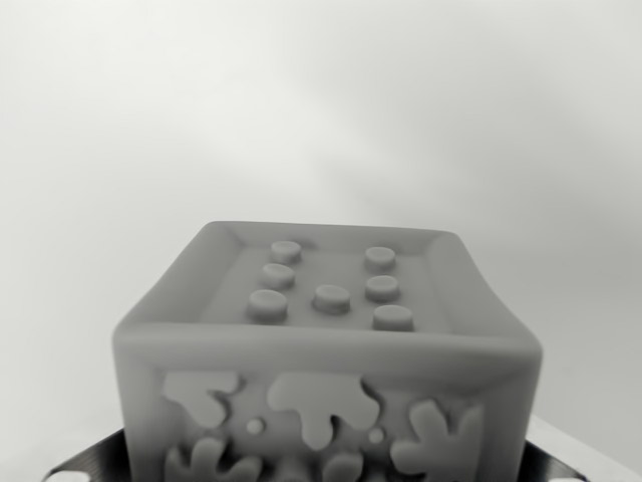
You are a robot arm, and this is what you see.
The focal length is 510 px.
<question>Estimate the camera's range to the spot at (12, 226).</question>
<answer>approx. 22.8 centimeters</answer>
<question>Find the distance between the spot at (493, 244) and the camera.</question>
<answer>approx. 23.2 centimeters</answer>
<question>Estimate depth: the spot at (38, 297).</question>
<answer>approx. 23.7 centimeters</answer>
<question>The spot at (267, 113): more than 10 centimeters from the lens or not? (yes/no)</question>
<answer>yes</answer>
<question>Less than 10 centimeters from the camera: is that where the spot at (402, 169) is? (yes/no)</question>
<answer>no</answer>
